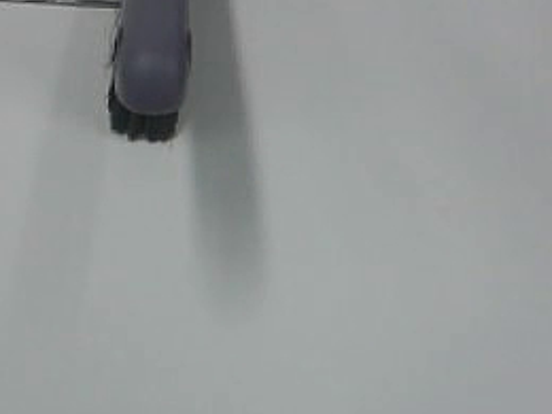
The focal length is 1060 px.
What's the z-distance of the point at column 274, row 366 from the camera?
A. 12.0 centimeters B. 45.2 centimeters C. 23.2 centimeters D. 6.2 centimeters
B. 45.2 centimeters
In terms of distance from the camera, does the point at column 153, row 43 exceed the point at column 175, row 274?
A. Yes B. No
B. No
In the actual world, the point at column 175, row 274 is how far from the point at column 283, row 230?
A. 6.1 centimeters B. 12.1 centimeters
A. 6.1 centimeters
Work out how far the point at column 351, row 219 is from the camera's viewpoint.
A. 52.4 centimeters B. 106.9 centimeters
A. 52.4 centimeters
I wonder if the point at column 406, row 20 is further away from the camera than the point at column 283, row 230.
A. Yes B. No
A. Yes
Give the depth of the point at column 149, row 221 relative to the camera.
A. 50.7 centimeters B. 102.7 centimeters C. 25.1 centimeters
A. 50.7 centimeters
